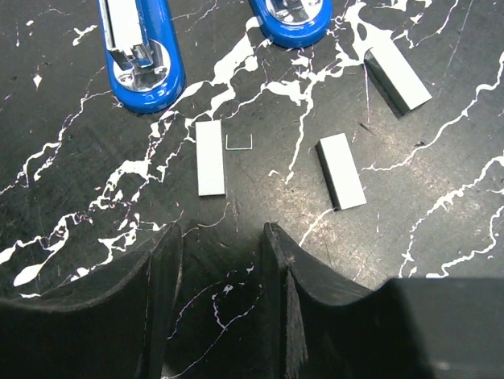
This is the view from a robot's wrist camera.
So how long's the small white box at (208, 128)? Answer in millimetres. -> The longest side of the small white box at (208, 128) is approximately 35 millimetres.
